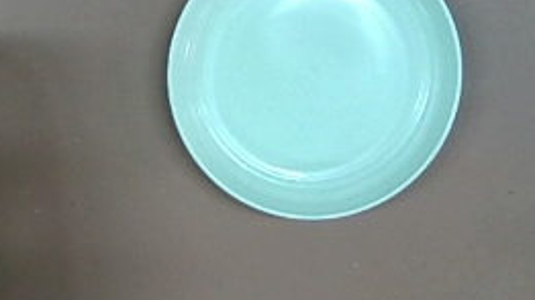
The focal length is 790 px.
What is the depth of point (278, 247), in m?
0.578
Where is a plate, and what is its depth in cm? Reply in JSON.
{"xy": [315, 60], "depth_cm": 55.1}
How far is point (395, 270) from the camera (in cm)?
57.7
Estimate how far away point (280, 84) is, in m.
0.554
